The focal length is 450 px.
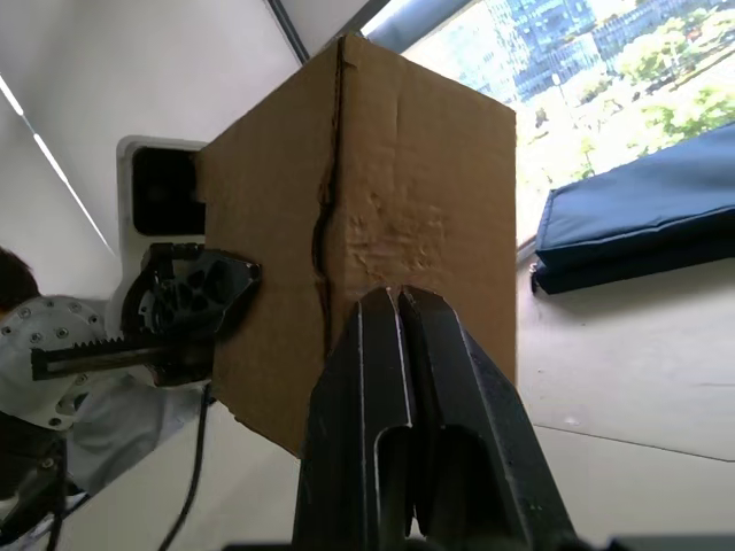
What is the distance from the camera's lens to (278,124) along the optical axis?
123mm

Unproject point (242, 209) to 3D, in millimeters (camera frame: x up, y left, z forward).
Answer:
(22, 42, 148)

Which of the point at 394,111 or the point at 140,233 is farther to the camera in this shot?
the point at 140,233

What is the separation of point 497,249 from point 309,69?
69 millimetres

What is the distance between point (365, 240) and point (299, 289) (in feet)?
0.08

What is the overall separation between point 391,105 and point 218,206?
0.323 ft

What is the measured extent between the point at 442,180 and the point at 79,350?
0.14m

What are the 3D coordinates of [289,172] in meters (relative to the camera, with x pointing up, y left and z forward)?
(0.027, 0.021, 0.118)

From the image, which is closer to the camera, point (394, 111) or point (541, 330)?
point (394, 111)

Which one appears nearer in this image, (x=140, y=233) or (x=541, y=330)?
(x=140, y=233)

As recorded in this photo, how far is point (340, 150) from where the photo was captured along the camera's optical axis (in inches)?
3.96

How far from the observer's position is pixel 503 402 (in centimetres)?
6.5

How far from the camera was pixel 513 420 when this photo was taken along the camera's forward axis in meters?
0.06

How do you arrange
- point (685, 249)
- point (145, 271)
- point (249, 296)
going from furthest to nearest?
point (685, 249) → point (145, 271) → point (249, 296)

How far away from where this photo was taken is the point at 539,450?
61 mm

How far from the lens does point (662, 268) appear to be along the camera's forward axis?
398 mm

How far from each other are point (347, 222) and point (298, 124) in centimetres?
3.1

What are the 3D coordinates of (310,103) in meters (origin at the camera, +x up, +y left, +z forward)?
(0.041, 0.014, 0.108)

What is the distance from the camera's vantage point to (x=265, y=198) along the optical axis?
0.428 feet

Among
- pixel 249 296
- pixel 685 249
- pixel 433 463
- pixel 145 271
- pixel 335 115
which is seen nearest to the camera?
pixel 433 463

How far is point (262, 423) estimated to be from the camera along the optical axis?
131mm

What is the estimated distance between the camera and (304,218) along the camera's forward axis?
0.374ft
